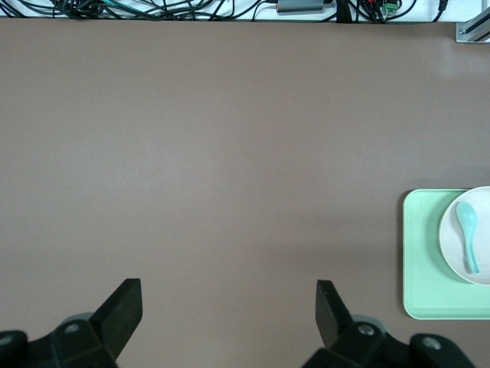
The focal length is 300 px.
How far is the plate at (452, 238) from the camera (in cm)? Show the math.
Physical size ≈ 17.3 cm
Opposite edges: (464, 193), (464, 278)
Size in the image = 278 − 193 = 85 px
Distance = focal length × physical size / size in the image = 300 × 17.3 / 85 = 61.1 cm
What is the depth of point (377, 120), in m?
0.62
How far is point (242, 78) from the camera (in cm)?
61.9
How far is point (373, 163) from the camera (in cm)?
61.8
